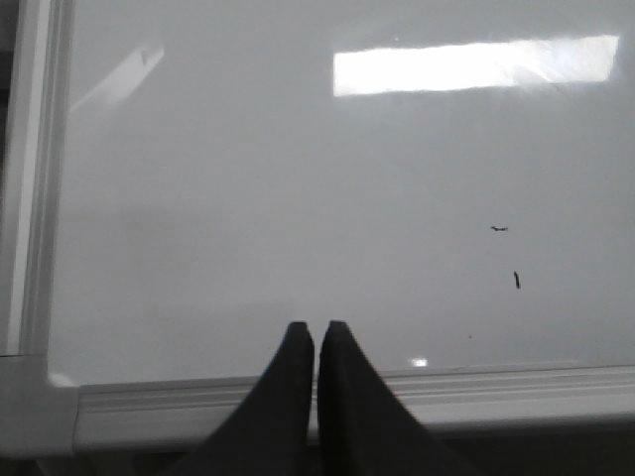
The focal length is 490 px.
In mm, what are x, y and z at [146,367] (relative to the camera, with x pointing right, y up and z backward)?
(-68, -59, -195)

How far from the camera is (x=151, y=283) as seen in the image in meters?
0.205

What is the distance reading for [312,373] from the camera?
0.294ft

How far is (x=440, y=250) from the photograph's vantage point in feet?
0.691

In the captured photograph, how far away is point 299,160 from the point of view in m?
0.226

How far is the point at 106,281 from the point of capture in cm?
20.5

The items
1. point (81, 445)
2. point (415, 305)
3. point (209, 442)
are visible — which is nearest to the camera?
point (209, 442)

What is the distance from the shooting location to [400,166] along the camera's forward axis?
229 millimetres

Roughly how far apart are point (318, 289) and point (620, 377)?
11.8cm

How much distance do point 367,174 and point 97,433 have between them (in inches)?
5.81

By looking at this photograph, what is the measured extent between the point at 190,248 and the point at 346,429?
151 millimetres

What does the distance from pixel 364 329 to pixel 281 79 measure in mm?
126

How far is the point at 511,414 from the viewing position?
18.0 cm

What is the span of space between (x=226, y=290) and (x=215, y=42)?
4.86 inches

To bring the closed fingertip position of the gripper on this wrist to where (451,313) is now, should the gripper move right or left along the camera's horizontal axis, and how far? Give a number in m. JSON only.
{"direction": "right", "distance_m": 0.055}

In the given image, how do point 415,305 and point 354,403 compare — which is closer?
point 354,403

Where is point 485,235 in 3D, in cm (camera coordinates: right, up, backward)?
(7.3, -0.8, -21.5)

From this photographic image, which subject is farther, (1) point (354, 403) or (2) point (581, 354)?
(2) point (581, 354)

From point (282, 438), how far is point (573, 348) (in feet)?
0.527

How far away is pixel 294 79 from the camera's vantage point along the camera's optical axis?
0.790 ft

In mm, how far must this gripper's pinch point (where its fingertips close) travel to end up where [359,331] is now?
81

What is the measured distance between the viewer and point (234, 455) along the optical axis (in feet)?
0.210

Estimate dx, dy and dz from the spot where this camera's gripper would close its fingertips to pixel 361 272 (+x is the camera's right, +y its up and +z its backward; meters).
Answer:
(0.019, 0.010, -0.089)

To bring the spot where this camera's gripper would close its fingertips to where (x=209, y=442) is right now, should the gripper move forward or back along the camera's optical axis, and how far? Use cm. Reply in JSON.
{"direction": "back", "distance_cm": 4.9}

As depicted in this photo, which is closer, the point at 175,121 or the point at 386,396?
the point at 386,396

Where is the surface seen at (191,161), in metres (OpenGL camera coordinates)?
(-0.058, 0.026, -0.224)

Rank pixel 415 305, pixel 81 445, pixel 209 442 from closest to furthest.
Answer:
1. pixel 209 442
2. pixel 81 445
3. pixel 415 305
